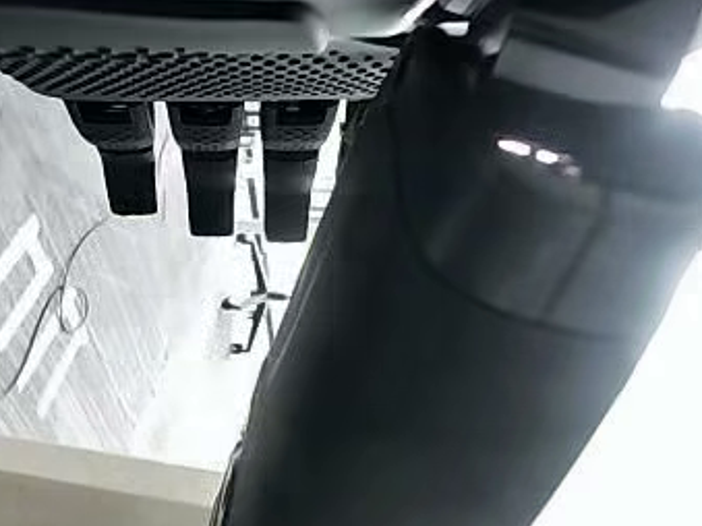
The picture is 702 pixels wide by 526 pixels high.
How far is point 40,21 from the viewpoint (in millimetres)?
61

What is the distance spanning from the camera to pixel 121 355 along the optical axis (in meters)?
1.649

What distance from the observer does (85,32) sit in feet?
0.207

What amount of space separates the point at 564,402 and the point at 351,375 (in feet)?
0.071

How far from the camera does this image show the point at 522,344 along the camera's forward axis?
0.215 ft

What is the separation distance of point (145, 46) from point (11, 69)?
0.028 meters

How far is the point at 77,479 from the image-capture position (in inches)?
31.75

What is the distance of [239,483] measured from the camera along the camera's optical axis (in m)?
0.089

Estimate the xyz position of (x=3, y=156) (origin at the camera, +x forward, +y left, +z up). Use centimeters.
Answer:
(106.8, 63.9, 19.5)

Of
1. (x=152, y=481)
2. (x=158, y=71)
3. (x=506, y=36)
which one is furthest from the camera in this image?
(x=152, y=481)

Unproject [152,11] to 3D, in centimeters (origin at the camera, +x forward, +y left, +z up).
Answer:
(5.8, 1.9, 2.5)

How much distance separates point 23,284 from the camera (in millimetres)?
1173

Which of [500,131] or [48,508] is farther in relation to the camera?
[48,508]

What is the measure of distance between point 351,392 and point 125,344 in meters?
1.733

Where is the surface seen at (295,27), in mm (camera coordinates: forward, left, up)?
(60, 5, 23)

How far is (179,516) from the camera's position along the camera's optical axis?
0.818 m

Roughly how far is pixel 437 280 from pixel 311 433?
0.084ft

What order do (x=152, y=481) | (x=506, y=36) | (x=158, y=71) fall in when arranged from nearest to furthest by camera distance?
(x=506, y=36), (x=158, y=71), (x=152, y=481)

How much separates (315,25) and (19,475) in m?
0.924

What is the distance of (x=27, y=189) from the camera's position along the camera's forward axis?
115.8 centimetres

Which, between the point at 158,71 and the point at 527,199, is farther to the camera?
the point at 158,71
